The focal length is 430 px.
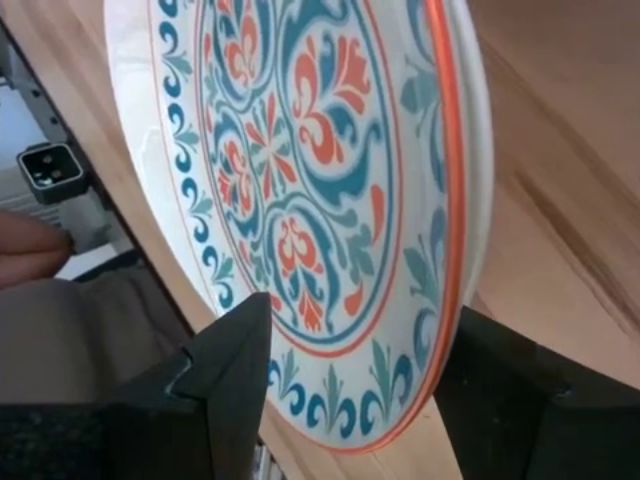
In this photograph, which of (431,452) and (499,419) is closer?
(499,419)

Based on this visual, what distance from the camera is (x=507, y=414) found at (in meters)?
0.07

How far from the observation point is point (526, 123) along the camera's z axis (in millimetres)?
118

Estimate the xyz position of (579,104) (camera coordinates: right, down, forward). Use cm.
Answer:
(6.5, -3.4, 10.8)

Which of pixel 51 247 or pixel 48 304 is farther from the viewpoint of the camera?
pixel 51 247

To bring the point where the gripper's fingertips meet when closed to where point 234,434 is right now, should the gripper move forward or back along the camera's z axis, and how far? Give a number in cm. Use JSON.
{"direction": "back", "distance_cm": 3.6}

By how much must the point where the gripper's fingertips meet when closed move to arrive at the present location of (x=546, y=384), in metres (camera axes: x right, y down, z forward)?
(0.022, 0.003, -0.047)

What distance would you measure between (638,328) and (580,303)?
0.58 inches

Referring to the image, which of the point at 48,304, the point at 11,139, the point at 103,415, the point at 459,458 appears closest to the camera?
the point at 103,415

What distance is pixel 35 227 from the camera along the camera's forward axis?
2.609 ft

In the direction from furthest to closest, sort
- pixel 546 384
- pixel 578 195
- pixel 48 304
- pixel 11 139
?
pixel 11 139
pixel 48 304
pixel 578 195
pixel 546 384

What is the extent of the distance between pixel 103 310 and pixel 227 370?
73.9 cm

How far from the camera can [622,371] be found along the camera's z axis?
0.12m

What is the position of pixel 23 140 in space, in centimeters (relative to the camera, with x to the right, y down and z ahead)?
(-227.3, -76.1, 329.1)

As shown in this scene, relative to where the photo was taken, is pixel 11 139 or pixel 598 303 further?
pixel 11 139

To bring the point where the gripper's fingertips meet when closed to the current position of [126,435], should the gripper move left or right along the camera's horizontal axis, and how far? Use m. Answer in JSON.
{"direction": "left", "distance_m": 0.028}

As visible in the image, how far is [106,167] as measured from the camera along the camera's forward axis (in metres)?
0.39

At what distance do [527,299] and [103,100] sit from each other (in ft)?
1.08

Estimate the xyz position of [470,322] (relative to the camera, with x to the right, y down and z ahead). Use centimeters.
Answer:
(2.9, 1.6, 8.6)

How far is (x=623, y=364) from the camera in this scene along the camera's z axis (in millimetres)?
124

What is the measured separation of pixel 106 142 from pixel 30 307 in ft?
1.48

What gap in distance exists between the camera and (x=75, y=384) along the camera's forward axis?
628mm

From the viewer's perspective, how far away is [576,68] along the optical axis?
0.345 feet

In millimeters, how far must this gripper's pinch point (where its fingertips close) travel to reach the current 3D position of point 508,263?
58

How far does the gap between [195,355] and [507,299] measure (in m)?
0.11

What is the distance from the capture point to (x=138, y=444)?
0.135 ft
